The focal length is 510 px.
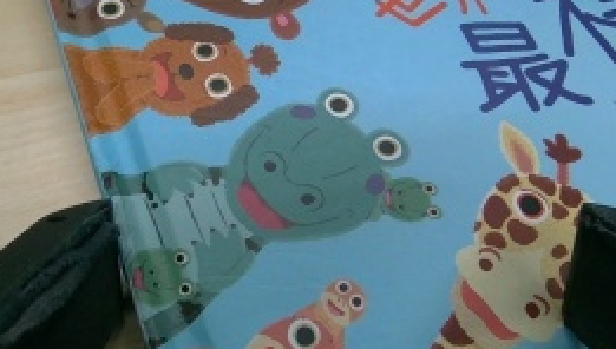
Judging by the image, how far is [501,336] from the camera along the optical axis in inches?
3.70

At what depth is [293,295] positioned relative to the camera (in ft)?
0.302

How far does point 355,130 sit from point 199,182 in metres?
0.035

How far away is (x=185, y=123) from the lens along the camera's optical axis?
10.5cm

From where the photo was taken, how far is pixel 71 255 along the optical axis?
0.074 meters

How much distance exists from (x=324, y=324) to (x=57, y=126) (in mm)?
71

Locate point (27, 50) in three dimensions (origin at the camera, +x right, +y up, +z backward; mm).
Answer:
(-68, 30, -123)

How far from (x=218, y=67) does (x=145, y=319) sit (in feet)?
0.186

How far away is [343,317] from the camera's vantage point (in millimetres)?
92

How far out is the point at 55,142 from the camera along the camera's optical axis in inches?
4.31

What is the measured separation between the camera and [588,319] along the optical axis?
89mm

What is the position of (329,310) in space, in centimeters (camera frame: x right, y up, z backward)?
(0.4, -2.5, -9.2)

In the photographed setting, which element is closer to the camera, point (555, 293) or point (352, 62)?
point (555, 293)

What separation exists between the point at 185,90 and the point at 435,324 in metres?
0.069

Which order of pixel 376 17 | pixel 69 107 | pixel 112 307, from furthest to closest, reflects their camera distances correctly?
pixel 376 17 → pixel 69 107 → pixel 112 307

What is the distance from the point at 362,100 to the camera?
11.6cm

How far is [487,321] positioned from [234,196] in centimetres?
5.3

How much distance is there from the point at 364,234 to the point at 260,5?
2.53 inches

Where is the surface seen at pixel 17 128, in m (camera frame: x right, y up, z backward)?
(-0.065, 0.010, -0.114)

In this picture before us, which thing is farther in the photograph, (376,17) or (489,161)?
(376,17)

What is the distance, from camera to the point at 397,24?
0.437 feet

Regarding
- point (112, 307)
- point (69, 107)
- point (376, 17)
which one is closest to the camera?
point (112, 307)

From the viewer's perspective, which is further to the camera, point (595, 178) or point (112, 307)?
point (595, 178)
